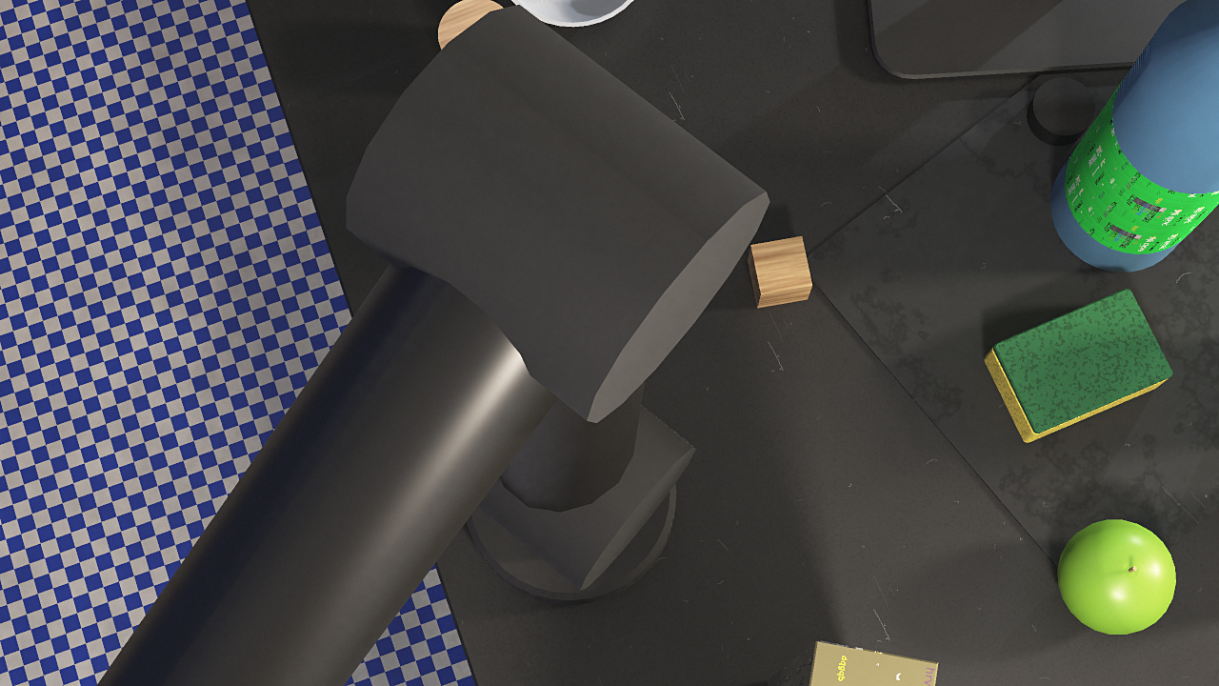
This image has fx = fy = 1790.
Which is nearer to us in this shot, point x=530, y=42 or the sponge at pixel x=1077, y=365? point x=530, y=42
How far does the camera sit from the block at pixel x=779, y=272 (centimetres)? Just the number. 112.5
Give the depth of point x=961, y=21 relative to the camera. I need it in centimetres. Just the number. 118.8
